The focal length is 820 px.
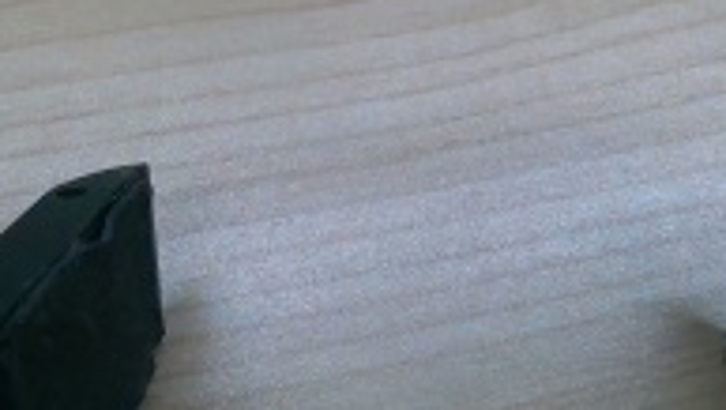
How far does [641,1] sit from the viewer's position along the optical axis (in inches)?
5.13

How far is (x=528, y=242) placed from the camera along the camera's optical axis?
0.112m

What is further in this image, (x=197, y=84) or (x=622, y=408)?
(x=197, y=84)

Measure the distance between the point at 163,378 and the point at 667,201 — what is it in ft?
0.237

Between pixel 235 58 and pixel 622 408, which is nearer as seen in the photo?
pixel 622 408

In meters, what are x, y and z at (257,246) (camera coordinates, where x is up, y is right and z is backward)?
(-0.006, -0.014, -0.111)

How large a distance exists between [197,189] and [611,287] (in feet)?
0.190

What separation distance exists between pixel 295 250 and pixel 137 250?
3.1 cm

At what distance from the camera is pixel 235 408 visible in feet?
0.334

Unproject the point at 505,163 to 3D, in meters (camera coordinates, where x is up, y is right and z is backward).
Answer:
(0.006, 0.020, -0.117)

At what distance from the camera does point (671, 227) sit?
11.3 cm

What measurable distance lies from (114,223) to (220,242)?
0.034m

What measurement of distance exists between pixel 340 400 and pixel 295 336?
10 mm

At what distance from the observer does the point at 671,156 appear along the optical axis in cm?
11.8

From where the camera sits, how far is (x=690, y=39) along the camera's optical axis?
127 mm

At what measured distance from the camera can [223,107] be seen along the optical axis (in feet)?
0.397

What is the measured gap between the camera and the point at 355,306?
107 millimetres

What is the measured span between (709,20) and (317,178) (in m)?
0.068

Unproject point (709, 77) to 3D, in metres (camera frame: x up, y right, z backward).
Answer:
(0.020, 0.053, -0.124)

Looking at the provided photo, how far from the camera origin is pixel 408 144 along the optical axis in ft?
0.388

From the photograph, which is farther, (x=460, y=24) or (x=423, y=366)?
(x=460, y=24)
